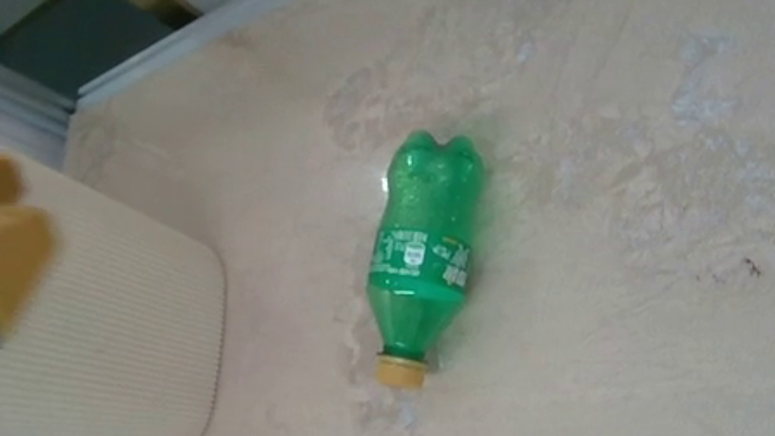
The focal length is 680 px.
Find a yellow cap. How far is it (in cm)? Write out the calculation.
Position in the image: (397, 372)
Opposite edges: (378, 369), (422, 376)
Apparent span = √((422 − 378)² + (376 − 369)²) = 45 px
Physical span ≈ 2.7 cm
Distance = focal length × physical span ÷ apparent span = 680 × 2.7 ÷ 45 = 40.8 cm
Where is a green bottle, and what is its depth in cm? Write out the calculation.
Position in the image: (435, 182)
Opposite edges: (400, 387), (440, 144)
Apparent span = √((440 − 400)² + (387 − 144)²) = 246 px
Physical span ≈ 15.3 cm
Distance = focal length × physical span ÷ apparent span = 680 × 15.3 ÷ 246 = 42.3 cm
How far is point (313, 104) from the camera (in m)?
0.59
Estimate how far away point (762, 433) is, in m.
0.32
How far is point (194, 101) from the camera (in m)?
0.72
